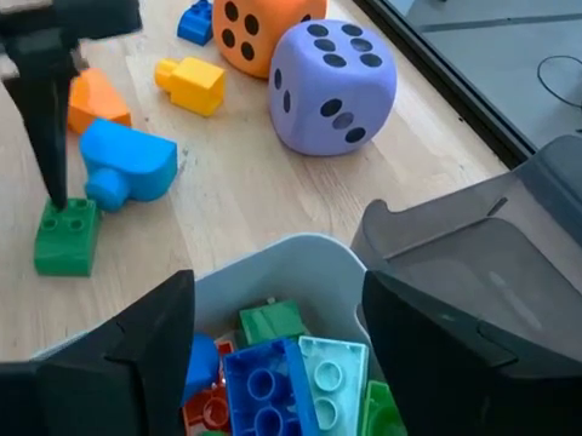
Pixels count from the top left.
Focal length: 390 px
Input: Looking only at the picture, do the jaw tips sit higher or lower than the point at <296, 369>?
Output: Higher.
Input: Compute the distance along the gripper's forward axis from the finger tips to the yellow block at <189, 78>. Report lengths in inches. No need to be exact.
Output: 10 inches.
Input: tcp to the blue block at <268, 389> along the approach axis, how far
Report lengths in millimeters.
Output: 35 millimeters.
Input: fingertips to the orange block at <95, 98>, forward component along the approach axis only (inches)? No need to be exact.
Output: 8 inches.
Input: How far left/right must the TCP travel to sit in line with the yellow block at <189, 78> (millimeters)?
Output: Left: 55 millimeters.
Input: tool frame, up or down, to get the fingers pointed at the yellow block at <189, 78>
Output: Up.
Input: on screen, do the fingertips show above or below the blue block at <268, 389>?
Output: Above.
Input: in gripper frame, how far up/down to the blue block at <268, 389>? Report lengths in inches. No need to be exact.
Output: Down: 3 inches.
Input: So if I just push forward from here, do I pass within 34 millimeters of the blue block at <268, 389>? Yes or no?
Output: No.
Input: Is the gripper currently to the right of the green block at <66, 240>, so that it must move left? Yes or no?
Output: Yes.
